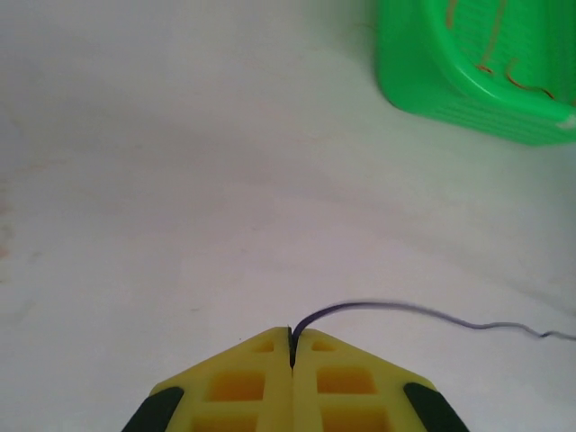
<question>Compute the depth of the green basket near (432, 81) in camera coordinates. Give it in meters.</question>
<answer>~0.223 m</answer>
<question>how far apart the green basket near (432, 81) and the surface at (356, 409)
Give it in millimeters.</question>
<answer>~218 mm</answer>
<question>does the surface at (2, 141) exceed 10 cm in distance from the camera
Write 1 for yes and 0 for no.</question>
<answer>1</answer>
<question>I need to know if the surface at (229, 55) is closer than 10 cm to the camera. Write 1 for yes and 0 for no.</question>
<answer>0</answer>
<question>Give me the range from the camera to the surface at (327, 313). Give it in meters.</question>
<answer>~0.247 m</answer>
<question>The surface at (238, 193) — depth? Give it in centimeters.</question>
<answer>~23.7 cm</answer>
